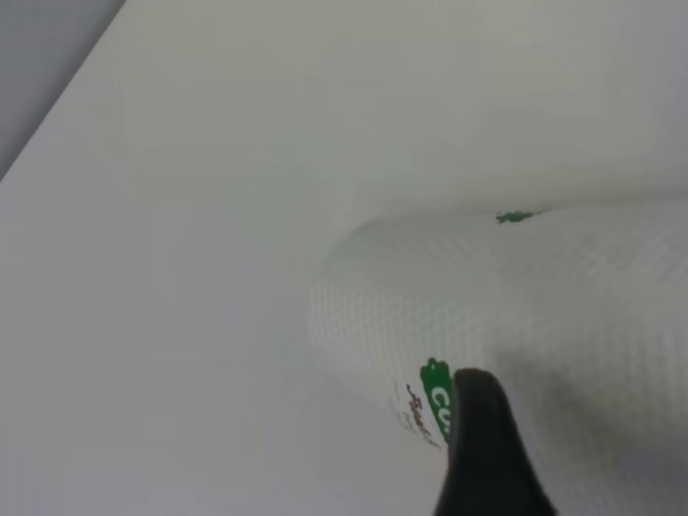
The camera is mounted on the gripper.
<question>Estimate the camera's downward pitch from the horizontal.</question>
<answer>52 deg</answer>
